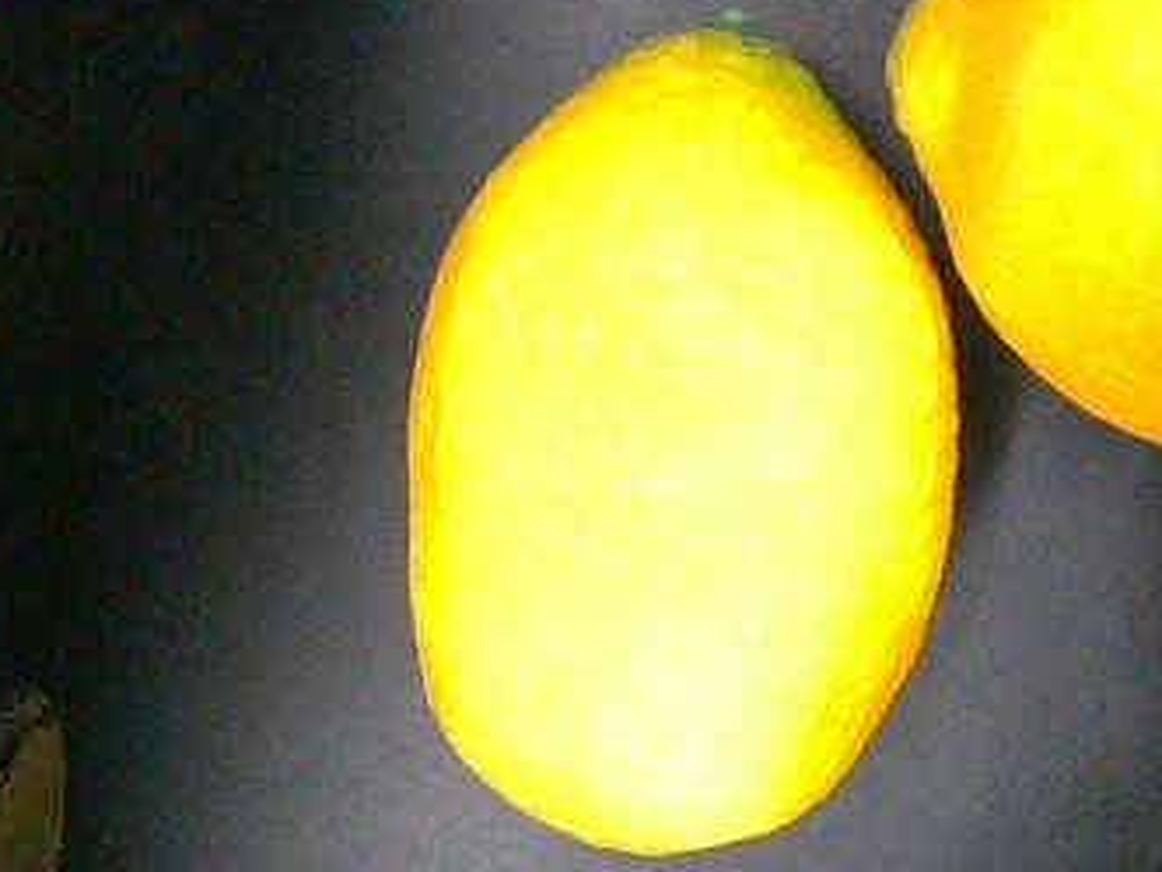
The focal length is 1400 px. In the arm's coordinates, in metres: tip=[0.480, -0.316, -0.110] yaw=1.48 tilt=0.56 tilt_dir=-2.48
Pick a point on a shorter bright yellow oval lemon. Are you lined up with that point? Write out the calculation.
Shorter bright yellow oval lemon: at (684, 386)
Going straight down, the gripper lands at: (720, 662)
Gap right in the image ≈ -0.003 m
Gap up in the image ≈ 0.025 m
Image right, in the arm's axes = (cos(yaw), sin(yaw)) = (cos(1.48), sin(1.48)) = (0.091, 0.996)
Image up, in the arm's axes = (-sin(yaw), cos(yaw)) = (-0.996, 0.091)
Move = gap right × image right + gap up × image up = -0.003 × (0.091, 0.996) + 0.025 × (-0.996, 0.091) = (-0.025, -0.001) m
New position = tip + move = (0.480, -0.316) + (-0.025, -0.001) = (0.455, -0.317) m
Length of the move = √((-0.025)² + (-0.001)²) = 0.025 m
Lined up (within 0.02 m)? 0.025 ≥ 0.02, so no
